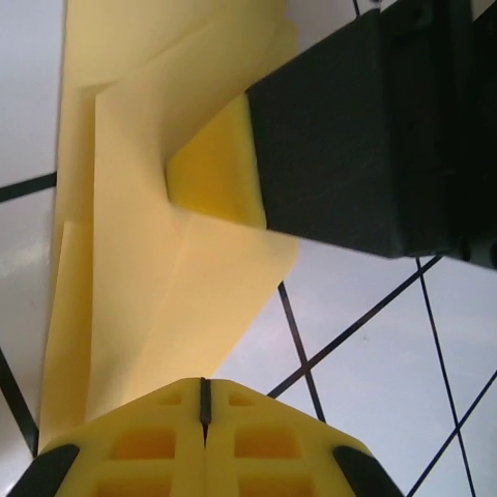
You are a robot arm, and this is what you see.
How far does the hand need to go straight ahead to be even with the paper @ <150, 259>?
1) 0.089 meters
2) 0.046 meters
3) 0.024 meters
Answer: 2)
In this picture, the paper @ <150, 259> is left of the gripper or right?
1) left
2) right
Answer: 1)
